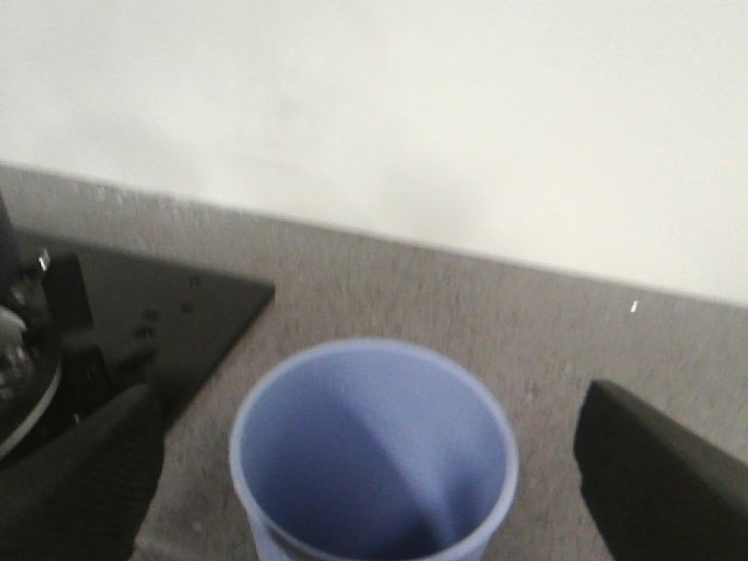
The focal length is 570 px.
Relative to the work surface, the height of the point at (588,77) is 0.147 m.
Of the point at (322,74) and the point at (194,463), the point at (194,463) is lower.
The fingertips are 0.150 m off the work surface.
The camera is 0.242 m above the work surface.
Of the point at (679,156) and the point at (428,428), the point at (428,428) is lower.
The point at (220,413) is 0.000 m above the work surface.
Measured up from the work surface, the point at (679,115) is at 0.132 m.
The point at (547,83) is 0.140 m above the work surface.
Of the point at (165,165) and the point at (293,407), the point at (293,407) is higher.
